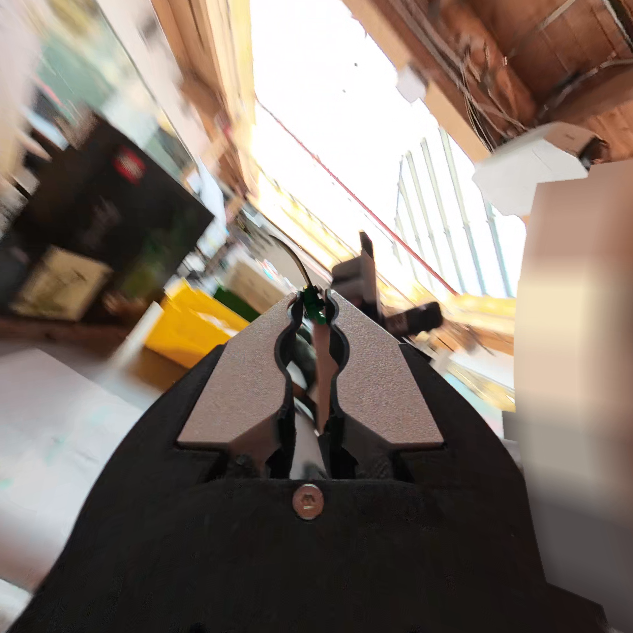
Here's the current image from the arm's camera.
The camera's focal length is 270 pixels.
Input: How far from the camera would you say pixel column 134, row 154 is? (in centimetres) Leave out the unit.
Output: 29.2
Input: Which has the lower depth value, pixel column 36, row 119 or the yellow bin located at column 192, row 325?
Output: yellow bin located at column 192, row 325
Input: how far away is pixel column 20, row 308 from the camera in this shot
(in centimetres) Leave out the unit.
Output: 29.3
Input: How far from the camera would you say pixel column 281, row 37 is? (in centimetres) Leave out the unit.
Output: 408.3
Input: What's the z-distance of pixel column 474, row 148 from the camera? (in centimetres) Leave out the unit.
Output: 230.3
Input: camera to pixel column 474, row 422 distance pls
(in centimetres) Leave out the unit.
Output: 6.8
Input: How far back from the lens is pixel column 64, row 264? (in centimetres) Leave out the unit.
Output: 30.2
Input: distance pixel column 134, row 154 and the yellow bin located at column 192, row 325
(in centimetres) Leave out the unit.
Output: 27.6
